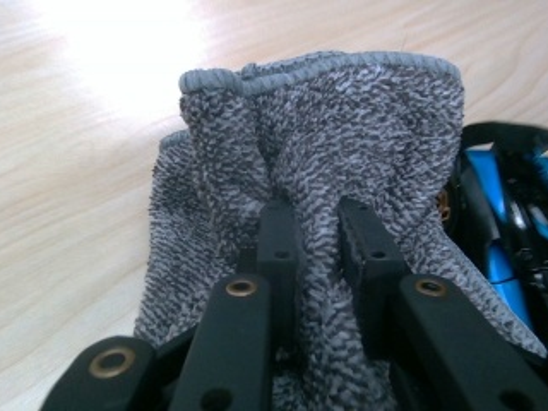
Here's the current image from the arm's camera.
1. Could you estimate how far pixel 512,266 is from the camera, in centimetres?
11.8
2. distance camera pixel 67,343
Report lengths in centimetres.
11.5
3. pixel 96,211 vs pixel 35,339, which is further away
pixel 96,211
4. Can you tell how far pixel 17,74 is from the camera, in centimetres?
17.2
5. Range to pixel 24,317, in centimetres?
11.7
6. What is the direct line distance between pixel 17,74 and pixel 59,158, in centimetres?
5.6
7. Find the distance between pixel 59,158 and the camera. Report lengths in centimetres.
15.0
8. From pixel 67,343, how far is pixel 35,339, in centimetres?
1.0
